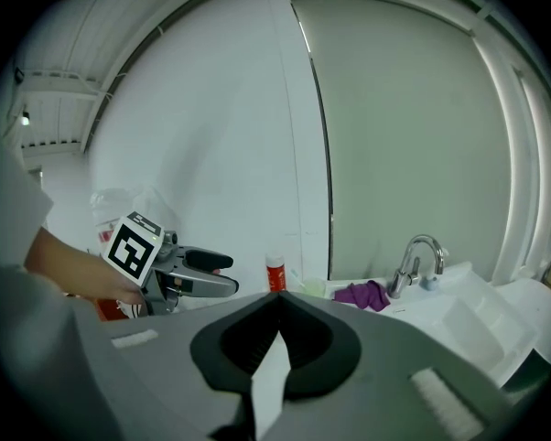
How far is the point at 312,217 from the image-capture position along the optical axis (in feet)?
1.433

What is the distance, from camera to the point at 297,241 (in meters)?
0.471

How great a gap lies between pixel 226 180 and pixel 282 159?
22.2cm

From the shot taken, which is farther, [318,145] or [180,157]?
[180,157]

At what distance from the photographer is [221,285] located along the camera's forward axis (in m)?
0.172

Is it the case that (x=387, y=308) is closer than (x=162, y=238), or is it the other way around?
(x=162, y=238)

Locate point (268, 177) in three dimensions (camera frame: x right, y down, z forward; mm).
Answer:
(-23, -141, 448)

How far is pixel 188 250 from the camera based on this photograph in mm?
228

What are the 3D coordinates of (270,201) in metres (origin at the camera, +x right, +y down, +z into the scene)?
(-0.017, -0.064, 0.465)

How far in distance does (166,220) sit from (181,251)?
24.85 inches

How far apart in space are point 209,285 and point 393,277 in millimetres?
599

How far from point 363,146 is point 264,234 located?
52.3 centimetres

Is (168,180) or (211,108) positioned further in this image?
(168,180)

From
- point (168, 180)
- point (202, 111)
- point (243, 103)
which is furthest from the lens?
point (168, 180)

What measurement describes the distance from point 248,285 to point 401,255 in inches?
28.85

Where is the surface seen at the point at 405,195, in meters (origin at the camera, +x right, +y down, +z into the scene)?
(0.549, -0.110, 0.446)

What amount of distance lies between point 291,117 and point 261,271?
1.874 ft

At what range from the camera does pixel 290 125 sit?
0.388 meters

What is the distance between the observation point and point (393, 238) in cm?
49.8

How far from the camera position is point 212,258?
0.256 m

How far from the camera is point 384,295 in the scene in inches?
13.68

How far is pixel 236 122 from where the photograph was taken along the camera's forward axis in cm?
43.1

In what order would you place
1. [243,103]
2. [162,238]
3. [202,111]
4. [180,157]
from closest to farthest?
[162,238]
[243,103]
[202,111]
[180,157]
